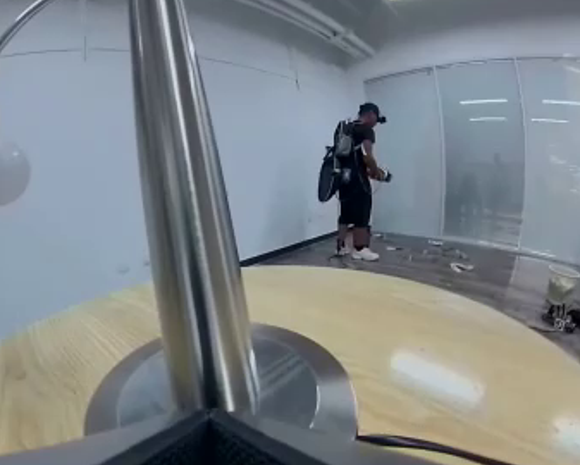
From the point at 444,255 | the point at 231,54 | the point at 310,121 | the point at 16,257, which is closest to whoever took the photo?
the point at 16,257

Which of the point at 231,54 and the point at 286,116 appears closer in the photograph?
the point at 231,54

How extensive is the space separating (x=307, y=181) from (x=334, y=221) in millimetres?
906

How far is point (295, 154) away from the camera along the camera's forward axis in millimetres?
3468

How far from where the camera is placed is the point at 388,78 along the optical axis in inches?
160.65

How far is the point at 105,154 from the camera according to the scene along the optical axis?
174.7 centimetres

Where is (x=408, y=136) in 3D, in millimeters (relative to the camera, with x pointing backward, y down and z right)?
(-4076, -1473, 1855)

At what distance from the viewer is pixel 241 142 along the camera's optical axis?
280.4 cm

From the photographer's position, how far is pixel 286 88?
3.309 metres

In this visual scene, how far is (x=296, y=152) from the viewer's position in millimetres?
3493

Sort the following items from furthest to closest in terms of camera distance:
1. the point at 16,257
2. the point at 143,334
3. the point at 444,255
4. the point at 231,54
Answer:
the point at 444,255 → the point at 231,54 → the point at 16,257 → the point at 143,334

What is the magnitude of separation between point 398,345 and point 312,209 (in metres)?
3.621

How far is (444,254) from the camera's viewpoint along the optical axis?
3.165 metres

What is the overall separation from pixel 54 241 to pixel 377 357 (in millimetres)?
2213

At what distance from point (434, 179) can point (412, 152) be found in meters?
0.527

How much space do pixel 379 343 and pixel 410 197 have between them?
444.1 centimetres

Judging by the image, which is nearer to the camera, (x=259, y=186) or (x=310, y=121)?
(x=259, y=186)

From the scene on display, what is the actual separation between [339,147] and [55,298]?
9.707ft

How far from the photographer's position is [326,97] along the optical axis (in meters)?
3.947

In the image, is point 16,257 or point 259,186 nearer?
point 16,257

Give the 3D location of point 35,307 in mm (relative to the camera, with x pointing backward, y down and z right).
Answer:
(-1307, 517, -1934)

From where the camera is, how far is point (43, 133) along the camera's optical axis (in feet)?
4.469

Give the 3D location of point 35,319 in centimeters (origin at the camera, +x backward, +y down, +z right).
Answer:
(-130.2, 62.2, -195.7)
